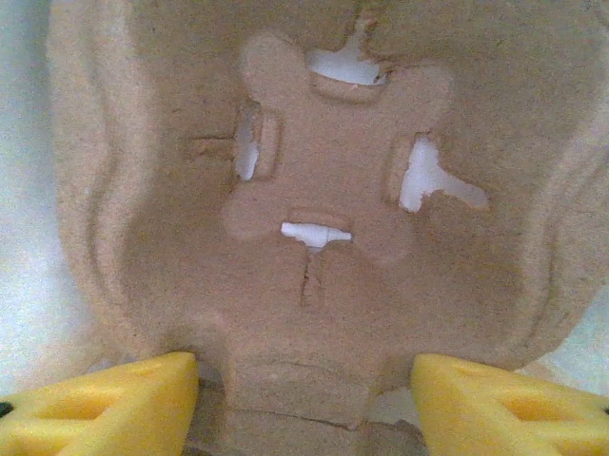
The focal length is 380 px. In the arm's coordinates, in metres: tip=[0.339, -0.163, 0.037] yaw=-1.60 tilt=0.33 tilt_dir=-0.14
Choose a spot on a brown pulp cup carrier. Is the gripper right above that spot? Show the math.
Brown pulp cup carrier: at (324, 190)
Spot straight below the gripper: (304, 367)
Gap right in the picture ≈ 0.007 m
Gap up in the picture ≈ 0.043 m
Picture right, in the arm's axes = (cos(yaw), sin(yaw)) = (cos(-1.60), sin(-1.60)) = (-0.029, -1.000)
Picture up, in the arm's axes = (-sin(yaw), cos(yaw)) = (1.000, -0.029)
Move = gap right · picture right + gap up · picture up = 0.007 · (-0.029, -1.000) + 0.043 · (1.000, -0.029) = (0.043, -0.008) m
Goal = tip + move = (0.339, -0.163) + (0.043, -0.008) = (0.382, -0.171) m
Distance to move = √(0.043² + (-0.008)²) = 0.044 m
Lined up (within 0.02 m)? 0.044 ≥ 0.02, so no
